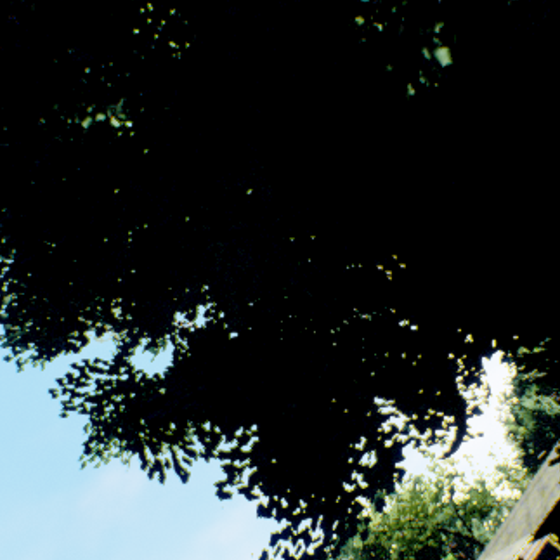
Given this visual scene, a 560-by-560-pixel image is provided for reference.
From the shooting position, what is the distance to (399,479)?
1374 centimetres

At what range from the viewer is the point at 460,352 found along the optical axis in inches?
543

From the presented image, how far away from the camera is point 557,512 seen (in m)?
34.8

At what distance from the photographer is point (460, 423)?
14813 millimetres

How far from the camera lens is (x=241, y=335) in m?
14.7

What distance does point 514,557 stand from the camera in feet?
84.7

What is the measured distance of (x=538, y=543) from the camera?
30287mm

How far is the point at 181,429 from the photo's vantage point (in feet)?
63.4
